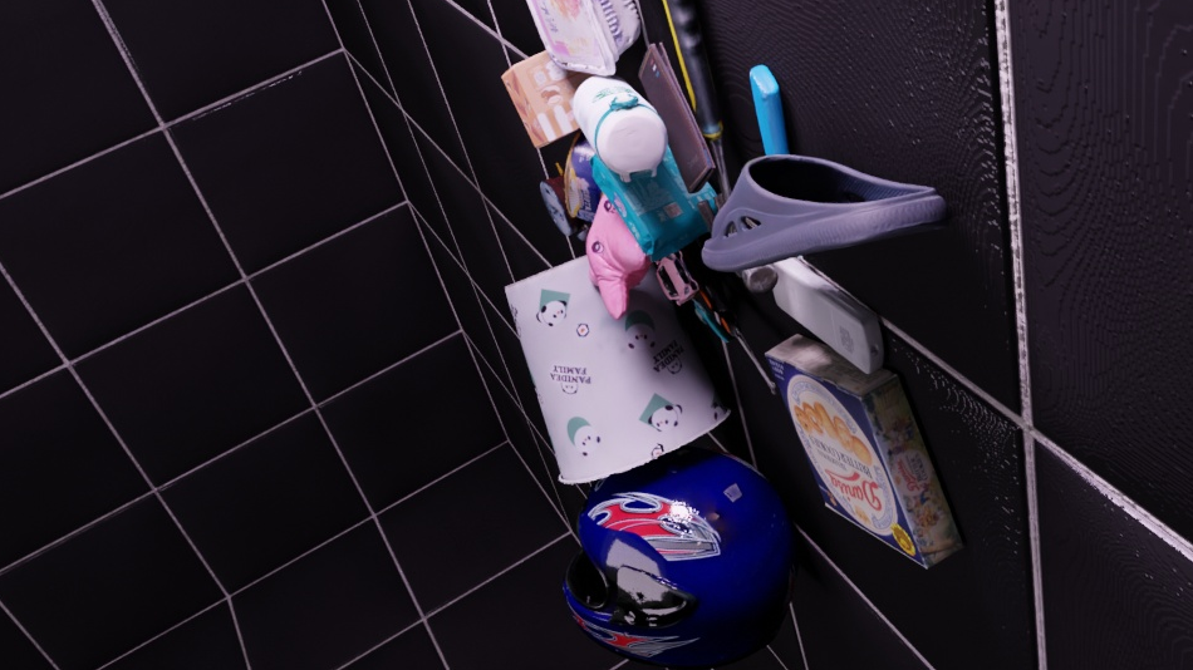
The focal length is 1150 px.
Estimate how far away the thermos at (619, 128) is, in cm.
105.5
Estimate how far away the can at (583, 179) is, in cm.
135.9
